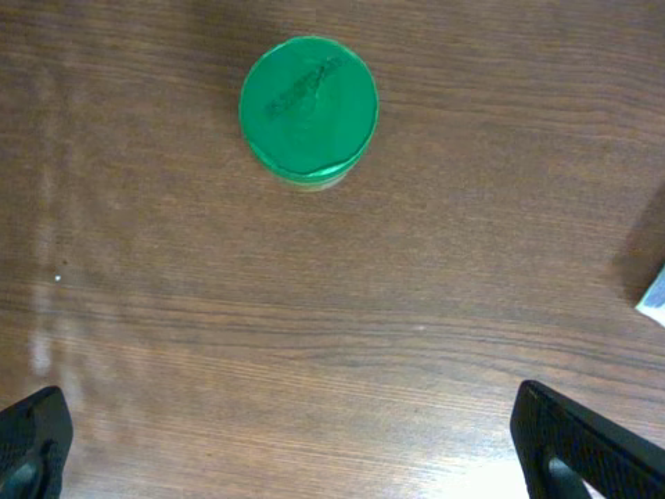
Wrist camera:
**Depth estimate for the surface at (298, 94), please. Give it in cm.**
21.0 cm, roughly.

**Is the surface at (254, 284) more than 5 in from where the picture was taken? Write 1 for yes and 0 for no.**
1

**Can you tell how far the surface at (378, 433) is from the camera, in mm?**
It's roughly 307 mm from the lens.

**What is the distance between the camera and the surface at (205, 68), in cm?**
Around 29.2 cm.

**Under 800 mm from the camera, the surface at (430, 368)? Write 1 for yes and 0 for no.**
1

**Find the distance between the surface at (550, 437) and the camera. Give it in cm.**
Roughly 8.3 cm.

